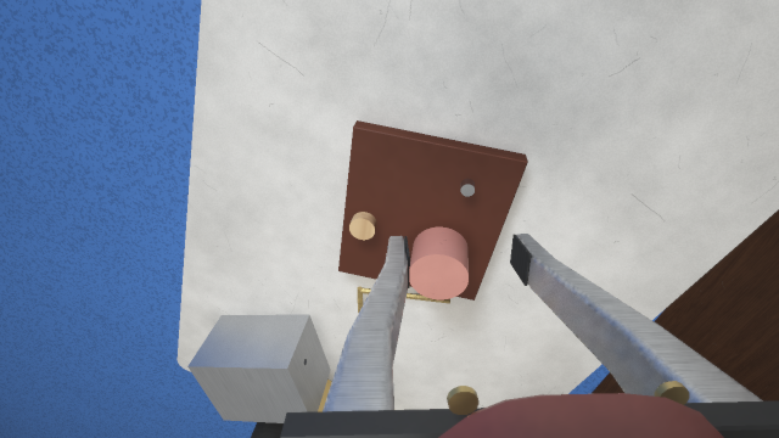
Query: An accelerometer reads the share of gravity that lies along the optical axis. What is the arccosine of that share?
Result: 35°
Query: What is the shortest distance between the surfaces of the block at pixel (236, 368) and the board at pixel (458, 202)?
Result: 6.1 centimetres
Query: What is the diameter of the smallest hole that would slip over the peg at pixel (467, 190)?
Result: 0.7 centimetres
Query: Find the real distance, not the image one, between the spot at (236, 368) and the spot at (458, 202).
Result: 18.7 centimetres
